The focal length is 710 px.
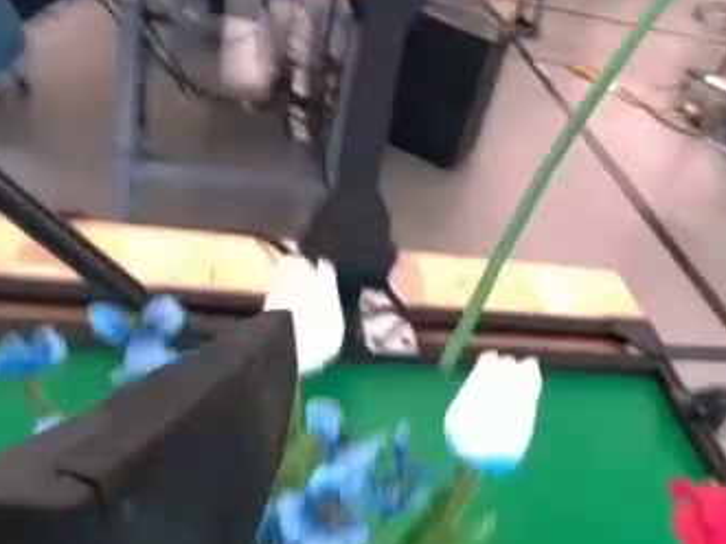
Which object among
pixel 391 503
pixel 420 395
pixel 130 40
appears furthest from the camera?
pixel 130 40

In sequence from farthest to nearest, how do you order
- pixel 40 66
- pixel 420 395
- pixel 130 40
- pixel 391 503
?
pixel 40 66, pixel 130 40, pixel 420 395, pixel 391 503

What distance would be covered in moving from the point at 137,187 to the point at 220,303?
1530mm

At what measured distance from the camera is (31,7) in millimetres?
2031

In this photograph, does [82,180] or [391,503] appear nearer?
[391,503]

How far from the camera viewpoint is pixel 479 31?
2.386 metres

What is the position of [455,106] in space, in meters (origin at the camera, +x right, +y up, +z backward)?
(0.345, 0.610, -2.548)

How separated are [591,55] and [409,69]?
78.99 inches

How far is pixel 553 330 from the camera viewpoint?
2.491ft

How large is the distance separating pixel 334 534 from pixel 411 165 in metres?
2.220

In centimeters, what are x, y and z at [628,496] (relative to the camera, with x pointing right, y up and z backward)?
(23.9, -20.1, -62.2)

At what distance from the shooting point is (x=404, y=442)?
620 mm

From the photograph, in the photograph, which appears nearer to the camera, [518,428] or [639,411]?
[518,428]

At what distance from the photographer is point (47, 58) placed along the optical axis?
267.5 cm

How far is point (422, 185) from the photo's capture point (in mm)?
2566

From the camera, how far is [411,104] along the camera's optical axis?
8.558 ft

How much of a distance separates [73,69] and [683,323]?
91.49 inches

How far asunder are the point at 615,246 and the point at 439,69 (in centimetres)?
91.1

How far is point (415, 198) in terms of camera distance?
8.213 feet

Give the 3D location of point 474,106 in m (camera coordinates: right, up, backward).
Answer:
(0.420, 0.614, -2.558)

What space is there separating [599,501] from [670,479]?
87 millimetres

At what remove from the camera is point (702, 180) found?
309.6 centimetres

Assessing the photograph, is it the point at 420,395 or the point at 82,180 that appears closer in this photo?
the point at 420,395
